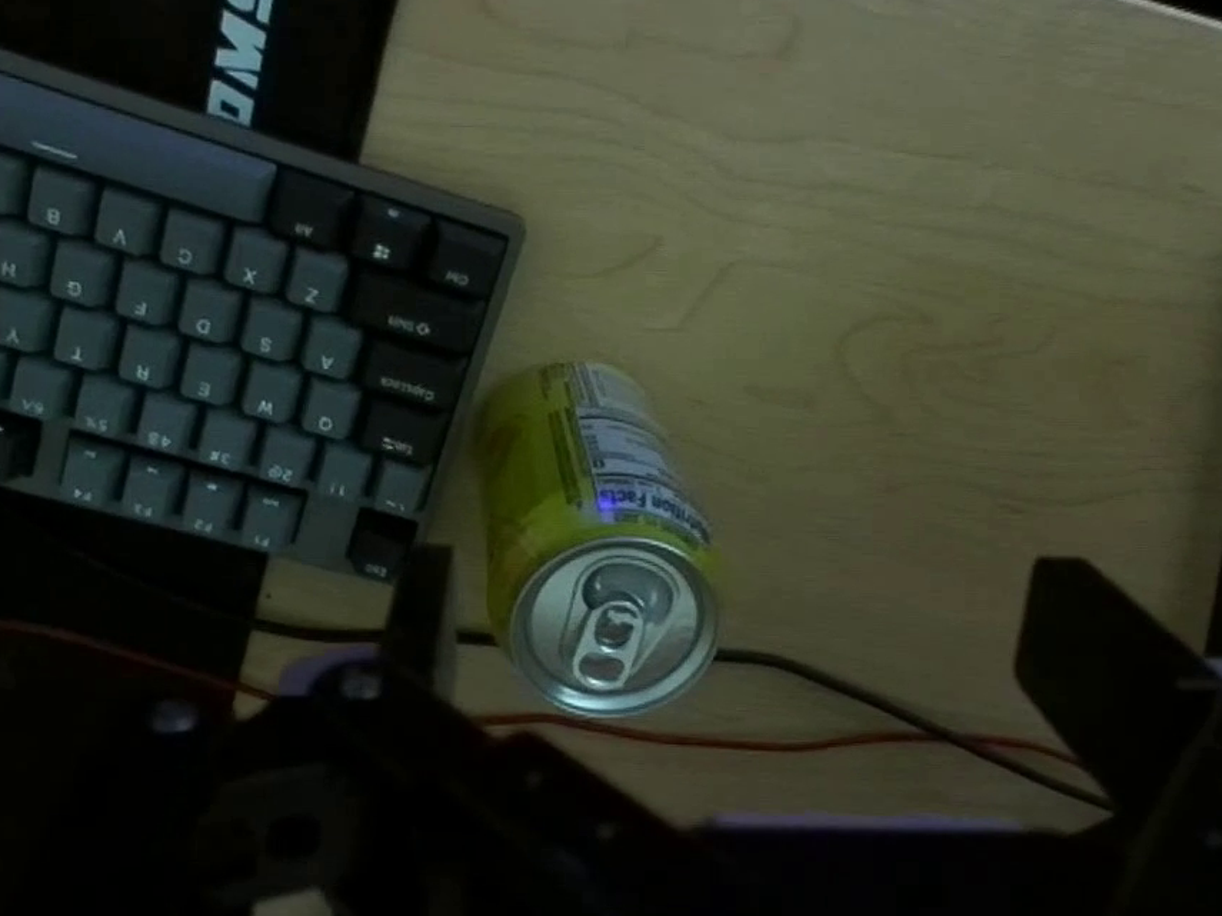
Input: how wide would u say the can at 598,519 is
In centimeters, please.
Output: Approx. 6.2 centimeters
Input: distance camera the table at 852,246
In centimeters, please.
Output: Approx. 36.1 centimeters
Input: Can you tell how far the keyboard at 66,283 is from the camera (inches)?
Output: Approx. 12.6 inches
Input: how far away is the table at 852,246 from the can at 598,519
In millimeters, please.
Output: Approx. 158 millimeters
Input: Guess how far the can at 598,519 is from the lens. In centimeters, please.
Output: Approx. 26.9 centimeters
